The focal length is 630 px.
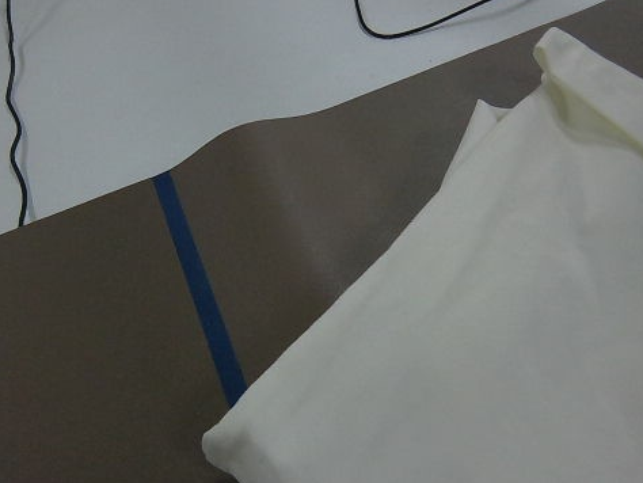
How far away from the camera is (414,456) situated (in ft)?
0.758

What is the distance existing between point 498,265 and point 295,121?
0.149 meters

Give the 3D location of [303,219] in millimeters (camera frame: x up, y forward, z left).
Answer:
(11, 318, 9)

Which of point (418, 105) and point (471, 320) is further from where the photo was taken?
point (418, 105)

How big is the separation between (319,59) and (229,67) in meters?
0.080

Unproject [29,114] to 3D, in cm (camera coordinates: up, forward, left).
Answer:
(11.2, 56.2, 25.9)

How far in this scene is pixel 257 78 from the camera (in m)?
0.550

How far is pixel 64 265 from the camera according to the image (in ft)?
1.056

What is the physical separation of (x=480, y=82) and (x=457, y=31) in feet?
0.716

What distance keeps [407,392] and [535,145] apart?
0.445 feet

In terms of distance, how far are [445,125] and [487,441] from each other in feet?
0.577

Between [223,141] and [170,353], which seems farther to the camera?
[223,141]

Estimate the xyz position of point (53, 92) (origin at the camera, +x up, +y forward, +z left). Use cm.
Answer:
(13.5, 57.5, 24.3)

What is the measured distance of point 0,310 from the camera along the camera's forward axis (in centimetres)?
31.1

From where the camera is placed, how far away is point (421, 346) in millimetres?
251

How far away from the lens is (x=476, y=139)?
0.319 metres

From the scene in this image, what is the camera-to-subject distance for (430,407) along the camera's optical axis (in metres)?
0.239

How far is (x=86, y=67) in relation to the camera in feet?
1.937

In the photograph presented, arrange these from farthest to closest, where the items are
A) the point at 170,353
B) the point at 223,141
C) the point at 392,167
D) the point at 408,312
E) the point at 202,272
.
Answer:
the point at 223,141
the point at 392,167
the point at 202,272
the point at 170,353
the point at 408,312

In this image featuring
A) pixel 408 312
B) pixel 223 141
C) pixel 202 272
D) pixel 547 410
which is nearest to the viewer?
pixel 547 410

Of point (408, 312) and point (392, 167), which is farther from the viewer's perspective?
point (392, 167)

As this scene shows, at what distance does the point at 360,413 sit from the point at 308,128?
0.174 meters

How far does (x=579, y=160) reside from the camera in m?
0.296
